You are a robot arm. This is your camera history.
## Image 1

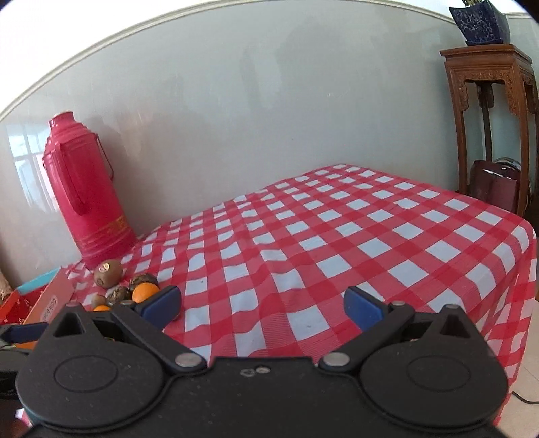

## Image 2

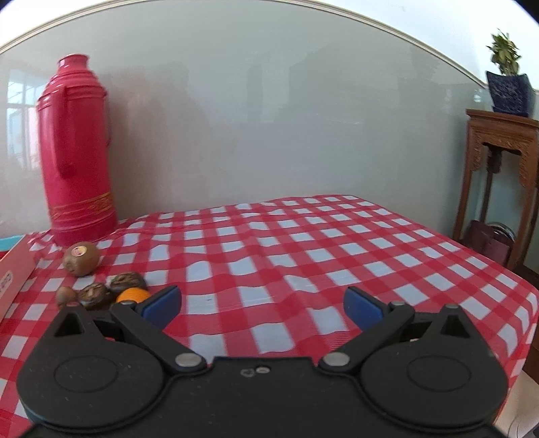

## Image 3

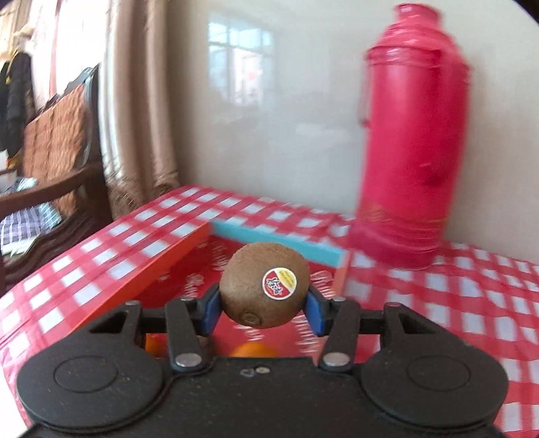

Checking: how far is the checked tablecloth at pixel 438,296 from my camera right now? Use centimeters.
approx. 25.0 cm
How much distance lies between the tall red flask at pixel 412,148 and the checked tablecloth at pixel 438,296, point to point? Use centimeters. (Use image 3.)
approx. 18.3 cm
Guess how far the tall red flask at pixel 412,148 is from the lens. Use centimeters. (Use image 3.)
approx. 23.4 cm
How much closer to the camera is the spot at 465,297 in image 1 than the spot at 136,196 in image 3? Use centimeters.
41.2 cm
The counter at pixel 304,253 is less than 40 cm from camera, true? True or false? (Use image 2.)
true
